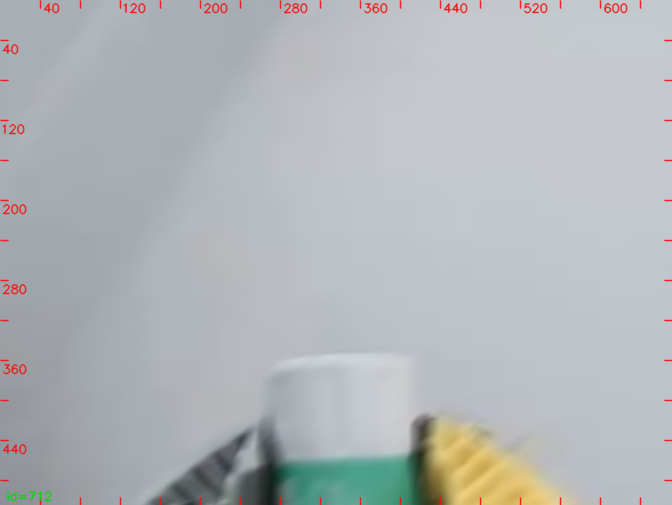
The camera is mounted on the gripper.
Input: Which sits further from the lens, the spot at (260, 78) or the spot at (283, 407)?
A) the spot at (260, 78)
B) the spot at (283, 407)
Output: A
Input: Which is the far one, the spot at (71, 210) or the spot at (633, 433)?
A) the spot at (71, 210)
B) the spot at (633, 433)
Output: A
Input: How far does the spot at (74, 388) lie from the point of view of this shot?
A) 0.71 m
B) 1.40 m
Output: B
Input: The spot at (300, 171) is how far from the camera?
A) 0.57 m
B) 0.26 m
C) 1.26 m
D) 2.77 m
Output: C
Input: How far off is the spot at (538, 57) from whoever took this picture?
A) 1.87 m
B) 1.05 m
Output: B
